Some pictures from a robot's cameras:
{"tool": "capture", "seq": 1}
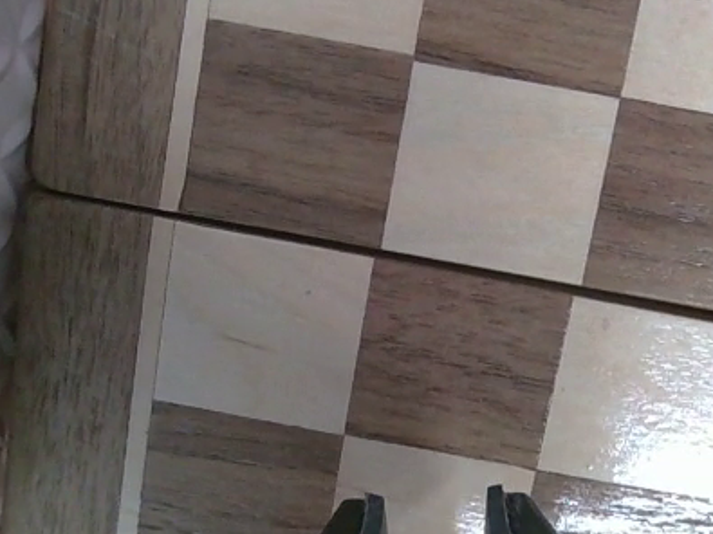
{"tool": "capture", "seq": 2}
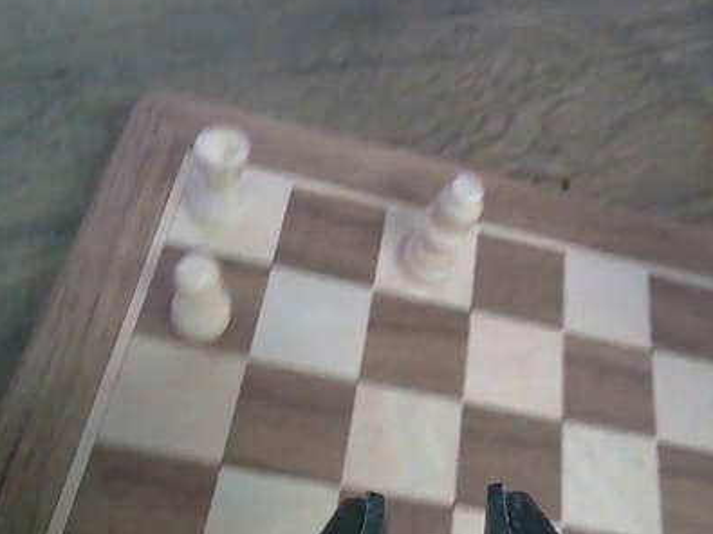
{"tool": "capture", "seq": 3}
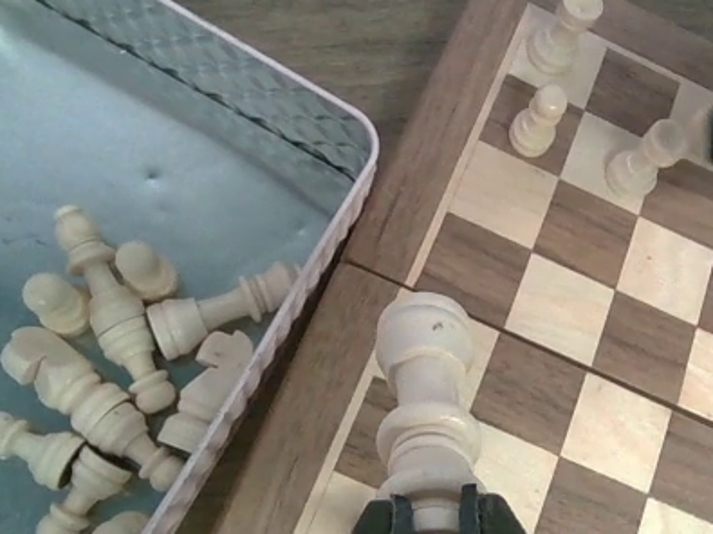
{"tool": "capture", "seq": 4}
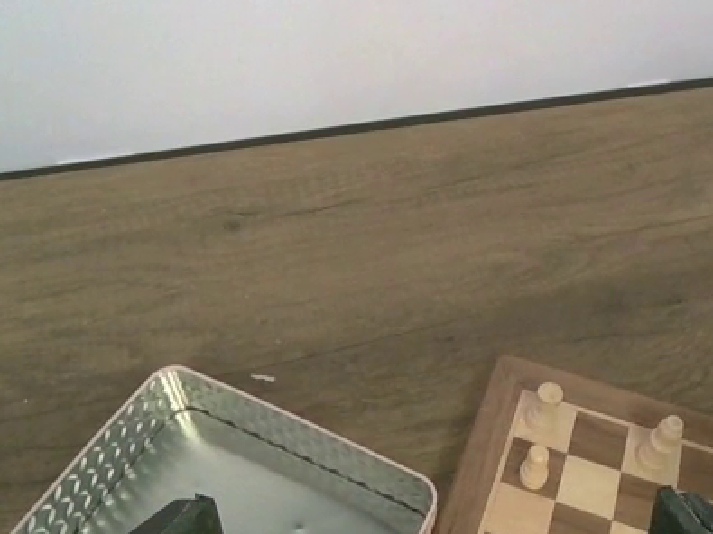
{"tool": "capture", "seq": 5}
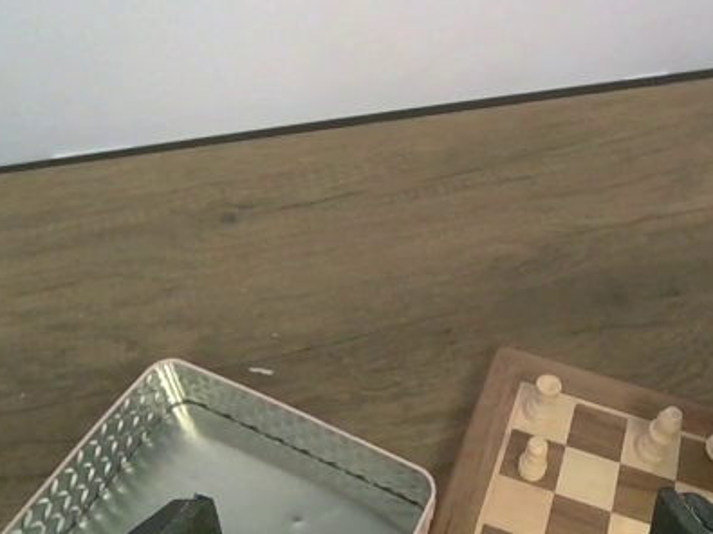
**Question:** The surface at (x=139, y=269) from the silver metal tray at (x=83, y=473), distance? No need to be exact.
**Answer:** 18 cm

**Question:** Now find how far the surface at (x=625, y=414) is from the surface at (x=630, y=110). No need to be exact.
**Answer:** 35 cm

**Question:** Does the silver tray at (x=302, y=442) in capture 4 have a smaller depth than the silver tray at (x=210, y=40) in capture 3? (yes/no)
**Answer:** no

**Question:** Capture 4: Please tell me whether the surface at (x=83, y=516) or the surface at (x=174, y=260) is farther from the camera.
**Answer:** the surface at (x=174, y=260)

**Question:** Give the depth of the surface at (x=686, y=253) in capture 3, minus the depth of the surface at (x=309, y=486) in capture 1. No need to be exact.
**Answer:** 12 cm

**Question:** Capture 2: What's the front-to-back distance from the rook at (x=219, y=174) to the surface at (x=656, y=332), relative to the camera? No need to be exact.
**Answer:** 3 cm

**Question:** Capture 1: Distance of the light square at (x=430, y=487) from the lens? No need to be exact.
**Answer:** 11 cm

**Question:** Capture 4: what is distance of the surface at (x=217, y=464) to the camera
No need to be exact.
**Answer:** 41 cm

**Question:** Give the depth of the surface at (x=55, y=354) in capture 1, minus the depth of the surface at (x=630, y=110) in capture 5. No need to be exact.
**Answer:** -52 cm

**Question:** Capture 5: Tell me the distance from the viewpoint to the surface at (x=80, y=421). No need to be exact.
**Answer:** 43 cm

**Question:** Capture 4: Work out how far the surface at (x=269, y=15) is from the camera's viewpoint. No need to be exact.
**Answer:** 58 cm

